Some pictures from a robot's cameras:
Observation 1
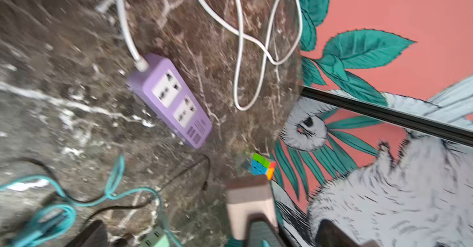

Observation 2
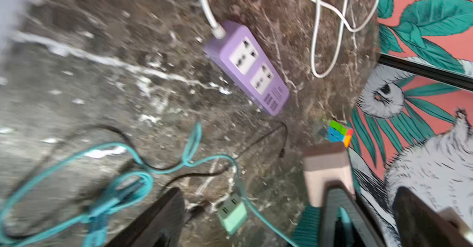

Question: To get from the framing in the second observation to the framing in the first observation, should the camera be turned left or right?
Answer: right

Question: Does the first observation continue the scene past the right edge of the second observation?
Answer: yes

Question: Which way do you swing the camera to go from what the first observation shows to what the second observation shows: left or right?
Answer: left

